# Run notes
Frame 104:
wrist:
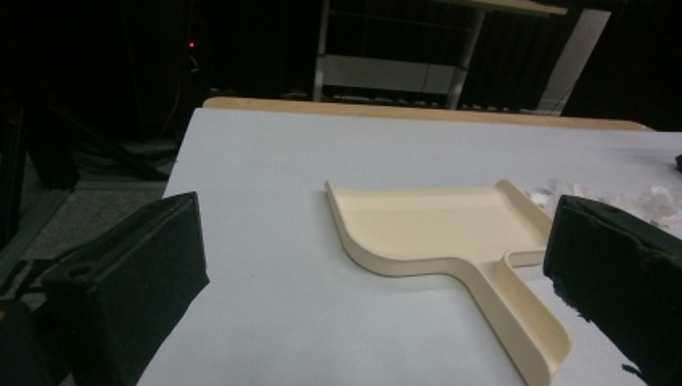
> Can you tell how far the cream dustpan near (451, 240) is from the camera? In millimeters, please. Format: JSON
{"value_mm": 264}
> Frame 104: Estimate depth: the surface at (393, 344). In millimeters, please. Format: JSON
{"value_mm": 187}
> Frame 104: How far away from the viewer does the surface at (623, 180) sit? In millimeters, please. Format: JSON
{"value_mm": 399}
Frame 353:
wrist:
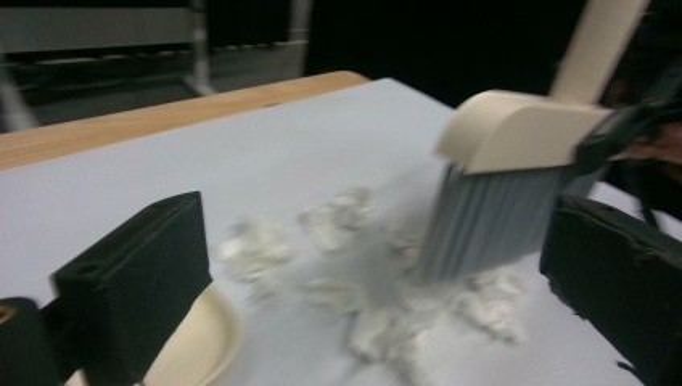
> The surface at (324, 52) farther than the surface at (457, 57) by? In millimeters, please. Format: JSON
{"value_mm": 475}
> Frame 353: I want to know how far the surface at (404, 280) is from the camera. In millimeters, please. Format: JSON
{"value_mm": 286}
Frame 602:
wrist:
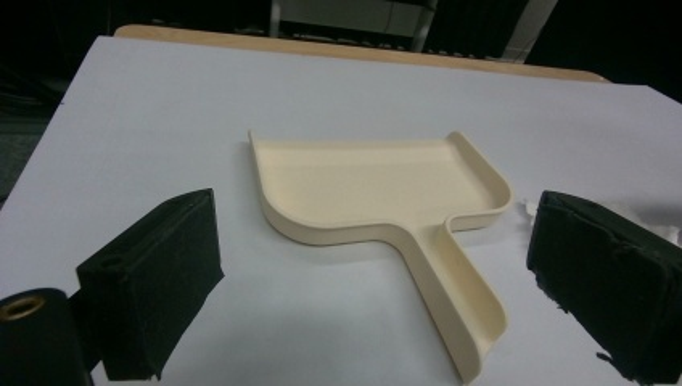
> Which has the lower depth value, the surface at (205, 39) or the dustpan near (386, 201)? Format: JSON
{"value": "dustpan near (386, 201)"}
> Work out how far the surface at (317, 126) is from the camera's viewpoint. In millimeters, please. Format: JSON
{"value_mm": 288}
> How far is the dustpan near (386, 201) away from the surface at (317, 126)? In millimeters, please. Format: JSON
{"value_mm": 96}
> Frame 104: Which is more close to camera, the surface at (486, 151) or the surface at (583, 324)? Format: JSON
{"value": "surface at (583, 324)"}
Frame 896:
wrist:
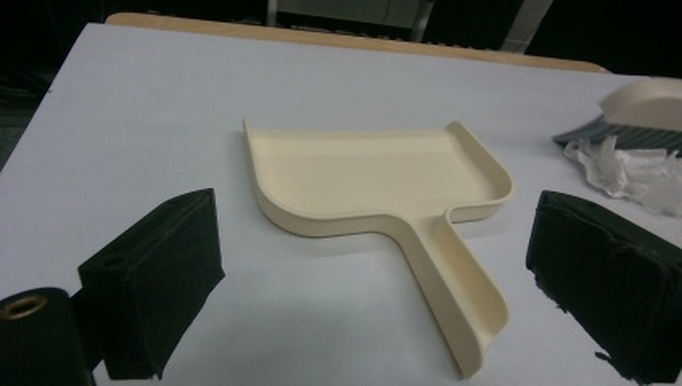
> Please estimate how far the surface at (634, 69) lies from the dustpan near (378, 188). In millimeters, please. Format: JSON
{"value_mm": 1310}
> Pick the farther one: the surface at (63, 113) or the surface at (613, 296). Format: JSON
{"value": "surface at (63, 113)"}
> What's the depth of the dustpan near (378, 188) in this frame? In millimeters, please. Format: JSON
{"value_mm": 228}
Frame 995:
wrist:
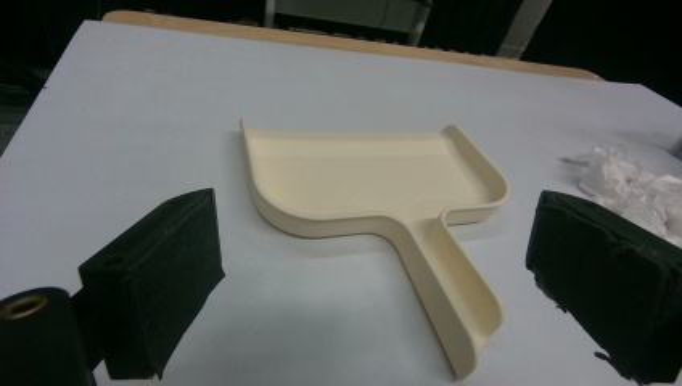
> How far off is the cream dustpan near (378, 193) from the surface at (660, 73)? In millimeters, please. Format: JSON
{"value_mm": 1264}
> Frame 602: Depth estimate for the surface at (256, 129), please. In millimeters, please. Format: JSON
{"value_mm": 268}
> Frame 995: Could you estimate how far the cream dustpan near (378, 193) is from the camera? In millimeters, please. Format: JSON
{"value_mm": 227}
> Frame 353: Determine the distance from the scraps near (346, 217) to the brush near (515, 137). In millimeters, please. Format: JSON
{"value_mm": 197}
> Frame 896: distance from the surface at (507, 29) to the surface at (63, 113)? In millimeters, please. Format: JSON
{"value_mm": 2736}
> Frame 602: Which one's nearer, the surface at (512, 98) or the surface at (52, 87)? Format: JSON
{"value": "surface at (512, 98)"}
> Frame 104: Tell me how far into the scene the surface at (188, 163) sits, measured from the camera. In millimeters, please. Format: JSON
{"value_mm": 309}
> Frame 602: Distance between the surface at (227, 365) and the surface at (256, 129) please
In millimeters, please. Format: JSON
{"value_mm": 176}
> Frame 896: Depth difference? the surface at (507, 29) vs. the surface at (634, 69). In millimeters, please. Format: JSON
{"value_mm": 1275}
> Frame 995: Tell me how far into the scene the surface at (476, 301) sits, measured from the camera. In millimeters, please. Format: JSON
{"value_mm": 170}
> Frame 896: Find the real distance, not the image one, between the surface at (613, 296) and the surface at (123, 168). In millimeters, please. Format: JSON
{"value_mm": 226}
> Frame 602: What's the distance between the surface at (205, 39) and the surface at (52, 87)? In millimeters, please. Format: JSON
{"value_mm": 1153}
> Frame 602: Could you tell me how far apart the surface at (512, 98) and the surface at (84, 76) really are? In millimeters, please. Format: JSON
{"value_mm": 440}
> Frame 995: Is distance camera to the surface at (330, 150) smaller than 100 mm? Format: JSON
{"value": false}
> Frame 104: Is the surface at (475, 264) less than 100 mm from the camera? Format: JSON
{"value": false}
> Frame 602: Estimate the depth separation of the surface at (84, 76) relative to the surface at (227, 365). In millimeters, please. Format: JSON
{"value_mm": 136}
